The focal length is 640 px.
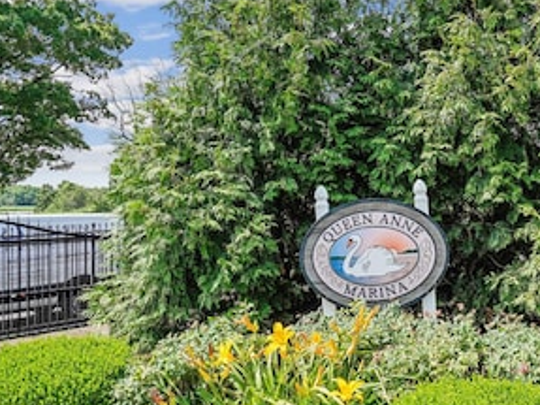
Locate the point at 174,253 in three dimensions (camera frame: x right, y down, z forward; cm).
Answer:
(-76, 42, 529)

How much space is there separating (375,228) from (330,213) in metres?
0.37

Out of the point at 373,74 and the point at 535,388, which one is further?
the point at 373,74

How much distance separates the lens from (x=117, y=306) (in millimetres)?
5784

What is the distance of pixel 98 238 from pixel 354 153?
18.2 ft

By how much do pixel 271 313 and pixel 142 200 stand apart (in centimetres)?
145

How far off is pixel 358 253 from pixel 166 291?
1636 millimetres

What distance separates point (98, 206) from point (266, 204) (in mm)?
2044

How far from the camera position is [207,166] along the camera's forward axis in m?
5.57

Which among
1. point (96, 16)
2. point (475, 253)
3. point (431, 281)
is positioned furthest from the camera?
point (96, 16)

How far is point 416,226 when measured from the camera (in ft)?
15.8

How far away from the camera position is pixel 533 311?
4835 millimetres

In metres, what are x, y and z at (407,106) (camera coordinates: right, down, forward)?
(1.27, -0.88, 5.89)

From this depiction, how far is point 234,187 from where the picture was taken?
5.31 m

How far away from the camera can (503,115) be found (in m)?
5.32

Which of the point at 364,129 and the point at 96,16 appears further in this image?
the point at 96,16

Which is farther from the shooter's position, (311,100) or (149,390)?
(311,100)

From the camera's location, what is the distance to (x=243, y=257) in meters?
5.16

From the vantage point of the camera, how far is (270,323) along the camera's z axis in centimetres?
558

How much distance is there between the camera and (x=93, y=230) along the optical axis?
36.2ft

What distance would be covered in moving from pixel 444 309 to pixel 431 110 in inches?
71.8

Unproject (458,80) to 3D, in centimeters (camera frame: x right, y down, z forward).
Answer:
(156, -101, 525)

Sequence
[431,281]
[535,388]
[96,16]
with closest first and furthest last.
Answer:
[535,388], [431,281], [96,16]
